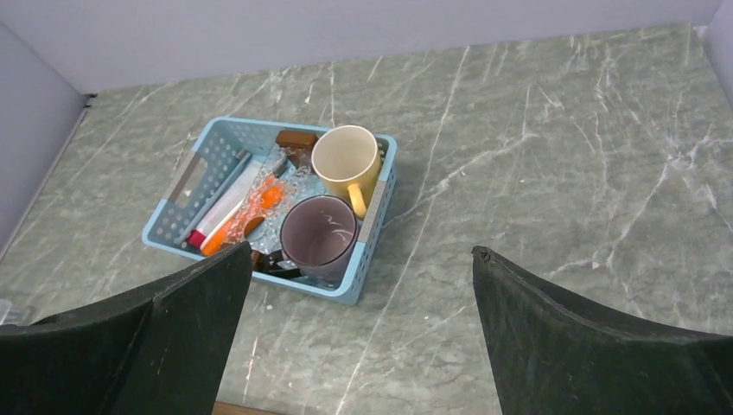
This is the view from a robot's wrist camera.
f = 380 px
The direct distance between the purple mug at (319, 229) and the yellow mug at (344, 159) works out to nine centimetres.
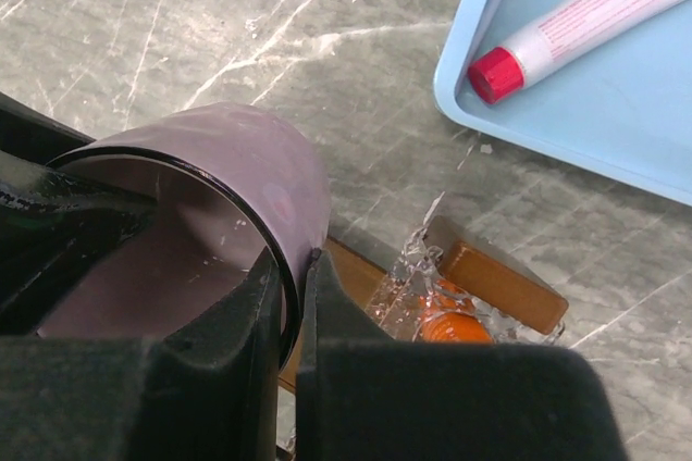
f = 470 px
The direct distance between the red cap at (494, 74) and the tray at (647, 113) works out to ten centimetres.
